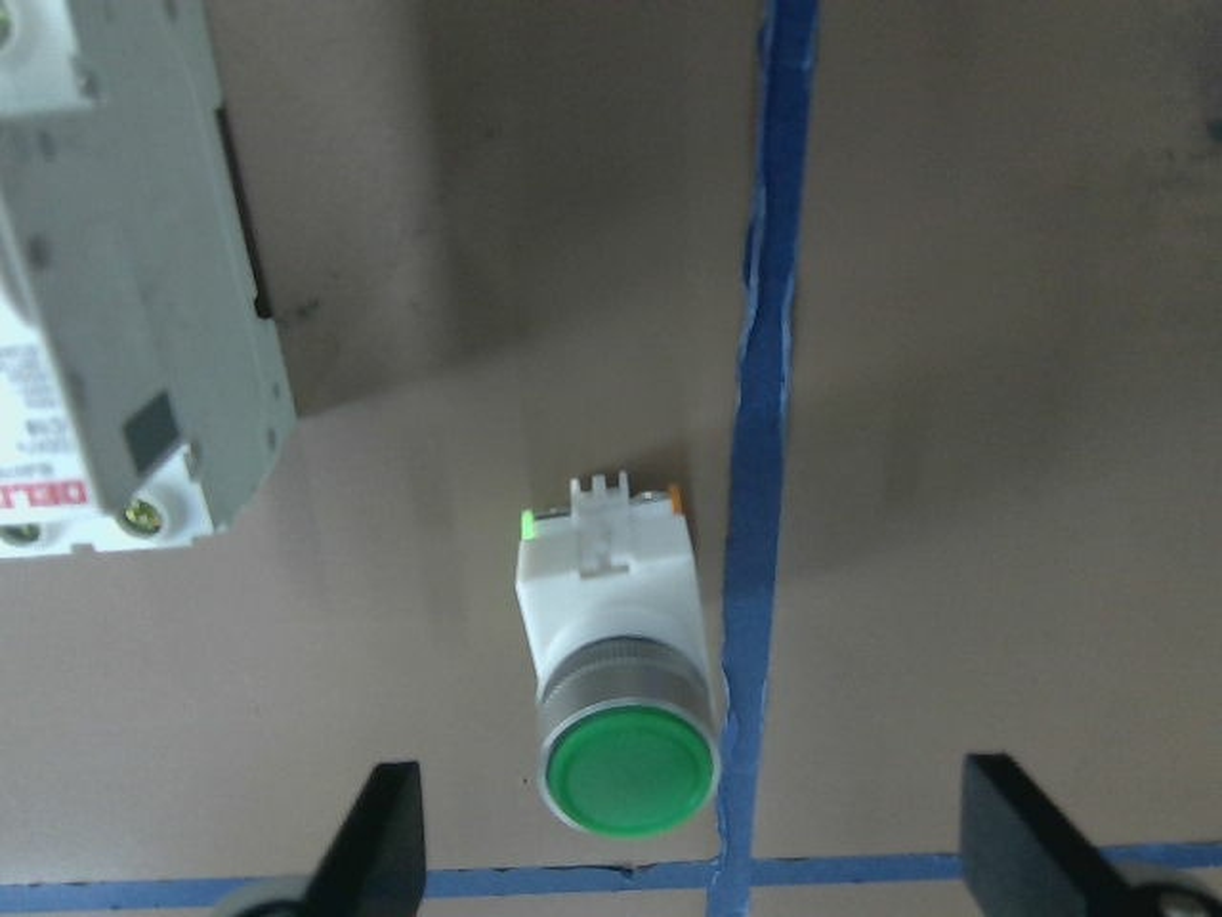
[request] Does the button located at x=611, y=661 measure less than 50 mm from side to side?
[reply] Yes
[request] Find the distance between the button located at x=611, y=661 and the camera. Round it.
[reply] 5 in
